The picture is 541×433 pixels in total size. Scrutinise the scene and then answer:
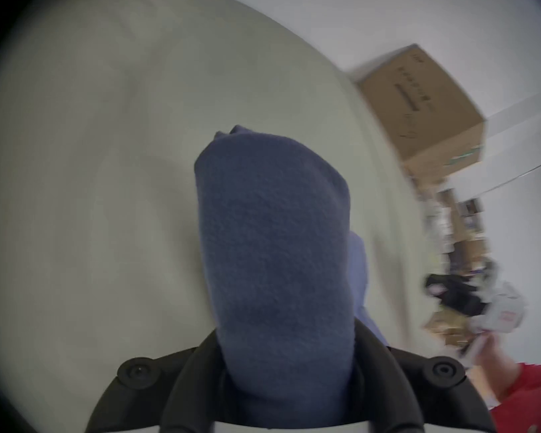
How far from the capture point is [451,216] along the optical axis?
3.884 ft

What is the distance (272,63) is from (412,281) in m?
0.52

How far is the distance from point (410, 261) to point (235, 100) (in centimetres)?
45.8

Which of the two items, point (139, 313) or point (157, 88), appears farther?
point (157, 88)

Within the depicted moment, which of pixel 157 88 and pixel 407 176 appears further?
pixel 407 176

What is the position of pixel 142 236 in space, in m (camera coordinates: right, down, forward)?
(-0.074, 0.011, 0.093)

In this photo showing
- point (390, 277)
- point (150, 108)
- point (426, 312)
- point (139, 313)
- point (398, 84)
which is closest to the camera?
point (139, 313)

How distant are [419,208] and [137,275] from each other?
956 millimetres

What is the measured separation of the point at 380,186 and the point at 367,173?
0.06 metres

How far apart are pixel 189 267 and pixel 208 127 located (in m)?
0.11

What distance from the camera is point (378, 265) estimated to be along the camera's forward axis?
237 mm

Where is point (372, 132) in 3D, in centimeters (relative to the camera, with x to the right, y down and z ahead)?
(32.5, -28.1, 51.9)

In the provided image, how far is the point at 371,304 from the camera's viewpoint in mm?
197

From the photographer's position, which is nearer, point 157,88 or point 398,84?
point 157,88

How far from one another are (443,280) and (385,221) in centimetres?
15.1

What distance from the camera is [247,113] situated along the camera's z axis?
0.579ft

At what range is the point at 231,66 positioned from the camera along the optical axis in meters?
0.19

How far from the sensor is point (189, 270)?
0.340 feet

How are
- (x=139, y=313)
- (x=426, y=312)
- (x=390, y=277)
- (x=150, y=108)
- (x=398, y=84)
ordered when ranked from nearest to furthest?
1. (x=139, y=313)
2. (x=150, y=108)
3. (x=390, y=277)
4. (x=426, y=312)
5. (x=398, y=84)

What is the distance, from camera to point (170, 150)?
0.12 metres

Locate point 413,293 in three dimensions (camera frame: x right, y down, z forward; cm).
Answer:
(31.1, 17.0, 31.2)

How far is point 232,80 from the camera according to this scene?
180mm

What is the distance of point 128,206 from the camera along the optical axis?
0.09m
